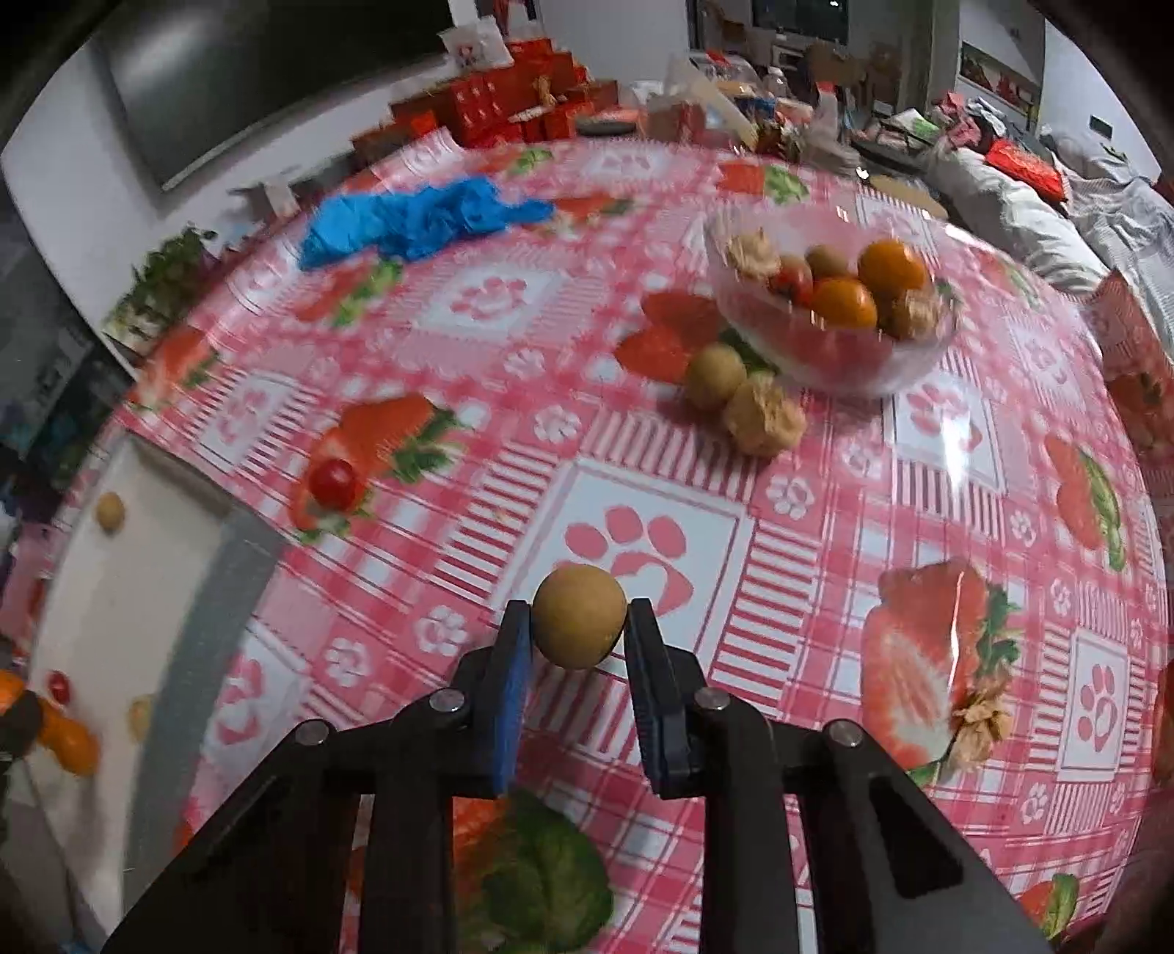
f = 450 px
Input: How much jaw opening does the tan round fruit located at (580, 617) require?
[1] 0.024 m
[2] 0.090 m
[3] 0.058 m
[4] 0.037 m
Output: 1
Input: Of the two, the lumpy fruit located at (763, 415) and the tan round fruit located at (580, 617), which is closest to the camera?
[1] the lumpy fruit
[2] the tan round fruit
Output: 2
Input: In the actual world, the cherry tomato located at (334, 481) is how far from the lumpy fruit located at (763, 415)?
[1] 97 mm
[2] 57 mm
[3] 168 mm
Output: 3
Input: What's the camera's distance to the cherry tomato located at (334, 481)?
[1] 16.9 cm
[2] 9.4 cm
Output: 1
